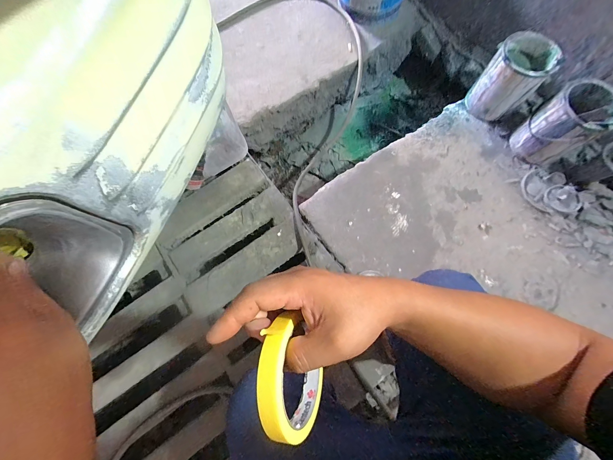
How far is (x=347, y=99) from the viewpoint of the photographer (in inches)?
46.08

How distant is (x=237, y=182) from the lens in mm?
902

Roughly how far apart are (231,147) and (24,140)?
0.534 metres

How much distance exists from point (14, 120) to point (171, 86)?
89 millimetres

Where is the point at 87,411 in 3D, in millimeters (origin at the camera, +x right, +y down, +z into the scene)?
(-140, 116, 169)

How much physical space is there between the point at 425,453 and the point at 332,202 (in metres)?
0.628

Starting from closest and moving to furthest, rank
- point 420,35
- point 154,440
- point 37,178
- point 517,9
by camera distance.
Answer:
1. point 37,178
2. point 154,440
3. point 517,9
4. point 420,35

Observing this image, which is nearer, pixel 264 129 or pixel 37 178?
pixel 37 178

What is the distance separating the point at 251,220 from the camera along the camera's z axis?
0.863m

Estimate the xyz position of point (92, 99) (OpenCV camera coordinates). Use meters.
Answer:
(-0.111, -0.067, 0.136)

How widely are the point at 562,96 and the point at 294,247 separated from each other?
0.895m

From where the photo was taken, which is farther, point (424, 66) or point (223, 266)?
point (424, 66)

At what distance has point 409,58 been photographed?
121.0 centimetres

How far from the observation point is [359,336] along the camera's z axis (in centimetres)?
18.8

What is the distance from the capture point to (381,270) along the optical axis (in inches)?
31.16

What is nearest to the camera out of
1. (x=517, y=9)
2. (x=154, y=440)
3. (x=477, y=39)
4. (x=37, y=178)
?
(x=37, y=178)

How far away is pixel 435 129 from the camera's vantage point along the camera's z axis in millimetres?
932

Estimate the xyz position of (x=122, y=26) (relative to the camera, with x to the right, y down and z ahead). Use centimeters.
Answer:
(-9.8, -10.8, 14.0)

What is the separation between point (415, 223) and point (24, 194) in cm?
85.1

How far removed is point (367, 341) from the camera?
19.2 centimetres

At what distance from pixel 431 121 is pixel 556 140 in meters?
0.362

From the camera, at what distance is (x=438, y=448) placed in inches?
13.78

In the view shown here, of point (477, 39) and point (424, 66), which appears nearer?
point (477, 39)
